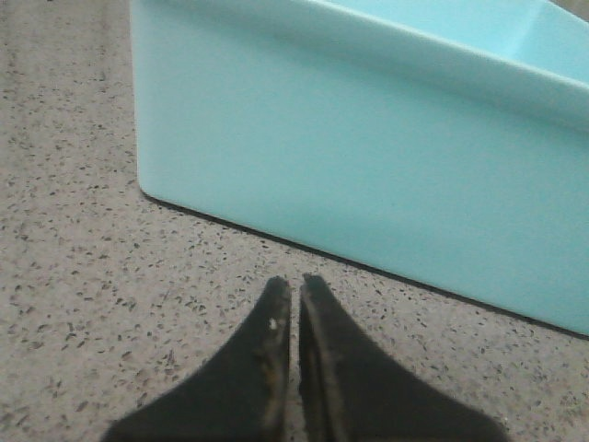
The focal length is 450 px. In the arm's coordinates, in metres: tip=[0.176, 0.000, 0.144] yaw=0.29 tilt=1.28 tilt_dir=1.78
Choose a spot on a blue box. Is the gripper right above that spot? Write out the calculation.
Blue box: pixel (369, 166)
Spot straight below the gripper: (248, 415)
Gap right in the image ≈ 0.025 m
Gap up in the image ≈ 0.070 m
Image right, in the arm's axes = (cos(yaw), sin(yaw)) = (cos(0.29), sin(0.29)) = (0.958, 0.286)
Image up, in the arm's axes = (-sin(yaw), cos(yaw)) = (-0.286, 0.958)
Move = gap right · image right + gap up · image up = 0.025 · (0.958, 0.286) + 0.070 · (-0.286, 0.958) = (0.004, 0.074) m
New position = tip + move = (0.176, 0.000) + (0.004, 0.074) = (0.180, 0.074) m
Distance to move = √(0.004² + 0.074²) = 0.074 m
Lined up (within 0.02 m)? 0.074 ≥ 0.02, so no
